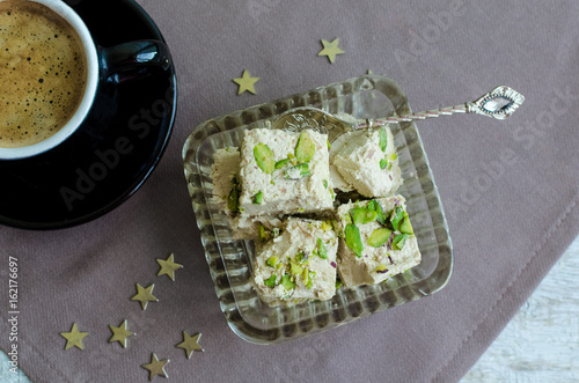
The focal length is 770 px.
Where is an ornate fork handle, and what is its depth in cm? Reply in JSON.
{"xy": [481, 105], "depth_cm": 36.7}
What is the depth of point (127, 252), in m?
0.401
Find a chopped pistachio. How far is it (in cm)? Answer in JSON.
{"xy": [353, 240], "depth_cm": 36.1}
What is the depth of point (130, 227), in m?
0.402
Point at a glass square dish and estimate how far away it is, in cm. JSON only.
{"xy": [241, 251], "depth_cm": 38.8}
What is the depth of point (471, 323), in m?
0.418
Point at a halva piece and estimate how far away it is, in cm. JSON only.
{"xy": [284, 172], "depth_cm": 34.8}
